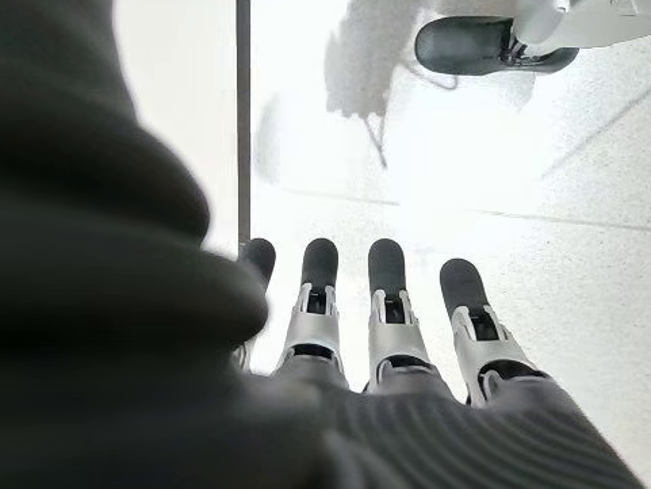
is the point at <363, 50> behind the point at <168, 109> depth-wise
Answer: Yep
Depth reading at the point at <624, 100>, in inches? Number only.
Answer: 19.4
How far does the camera sit from the point at <397, 35>, in inches? Number only.
Answer: 21.2
How far is the point at <619, 57> from me, looking through this camera, in inches? Number only.
Answer: 19.0
What's the straight distance from the point at <497, 94> over to the point at <168, 109>, in inches? Number only.
Answer: 15.9
Along the viewing direction, how far away is the point at <497, 94>, in inches? Number only.
Answer: 20.7
Please compute the straight-line distance between the point at <397, 35> and the point at <363, 50>. In inches, please. Number only.
Answer: 1.9
Depth reading at the point at <634, 314>, in inches? Number only.
Answer: 21.5
